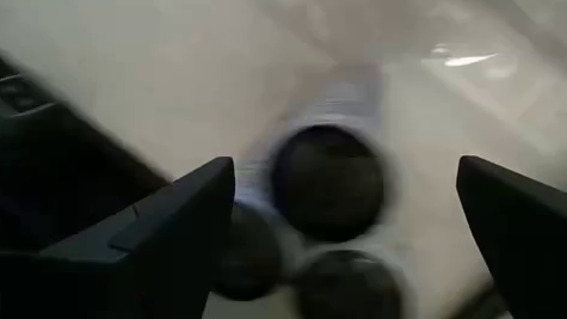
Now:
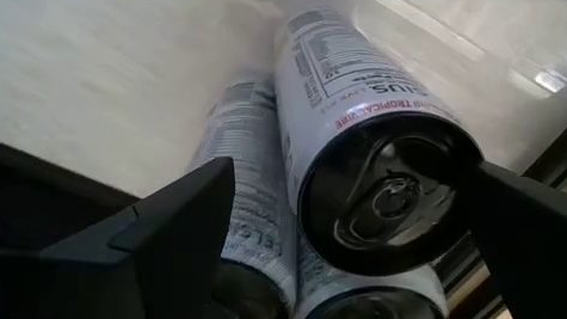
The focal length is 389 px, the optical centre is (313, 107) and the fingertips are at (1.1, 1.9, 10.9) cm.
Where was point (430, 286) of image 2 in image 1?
[399, 262]
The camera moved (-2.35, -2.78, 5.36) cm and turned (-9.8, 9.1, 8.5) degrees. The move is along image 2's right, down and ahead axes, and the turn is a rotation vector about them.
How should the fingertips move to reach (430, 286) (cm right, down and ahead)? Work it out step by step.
Same point in image 1: (399, 262)
Lens distortion: small
Corrected for the turn = (399, 262) rotated by (9.8, -9.1, -8.5) degrees = (349, 178)
Parallax in y = 178 - 286 = -108 px
Pixels from centre = 178 - 107 = 71 px
Depth = (focal length × move down - pixels from centre × move ahead) / parallax = (389 × (-2.78) - 71 × 5.36) / (-108) = (-1081.42 - 380.56) / (-108) = -1461.98 / (-108) = 13.5 cm
Right of the camera = (x - centre x) × depth / focal length = (430 - 313) × 13.5 / 389 = 4.1 cm
Down from the camera = (y - centre y) × depth / focal length = (286 - 107) × 13.5 / 389 = 6.2 cm
Offset = (right, down, depth) - fingertips = (4.1, 6.2, 13.5) - (1.1, 1.9, 10.9) = (3.0, 4.3, 2.6) cm
Between the fingers? no
